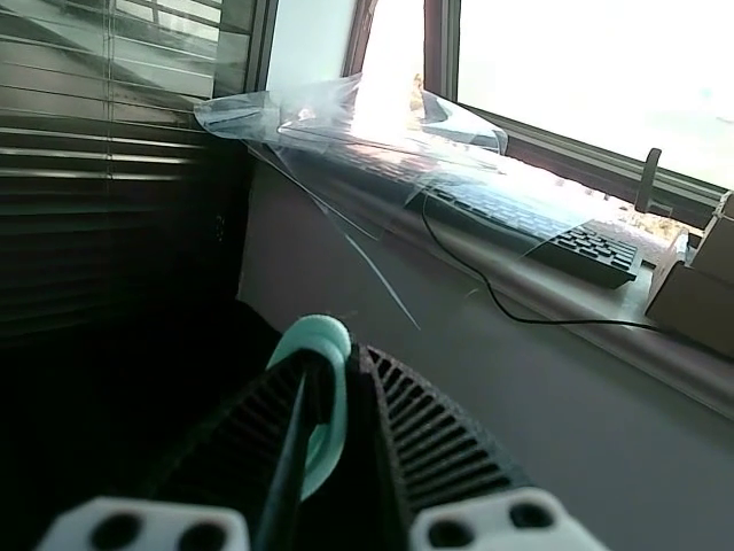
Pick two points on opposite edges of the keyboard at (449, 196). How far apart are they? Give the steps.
True span ≈ 34.0 cm
Edges: (331, 148), (637, 274)
Span in the image = √((637 − 331)² + (274 − 148)²) = 331 px
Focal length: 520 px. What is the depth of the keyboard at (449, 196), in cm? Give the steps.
Distance from the camera = focal length × true span / span in the image = 520 × 34.0 / 331 = 53.4 cm
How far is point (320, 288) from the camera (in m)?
0.69
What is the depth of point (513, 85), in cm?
89.6
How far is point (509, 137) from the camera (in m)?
0.90
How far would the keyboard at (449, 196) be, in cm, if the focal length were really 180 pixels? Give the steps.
Distance from the camera = focal length × true span / span in the image = 180 × 34.0 / 331 = 18.5 cm
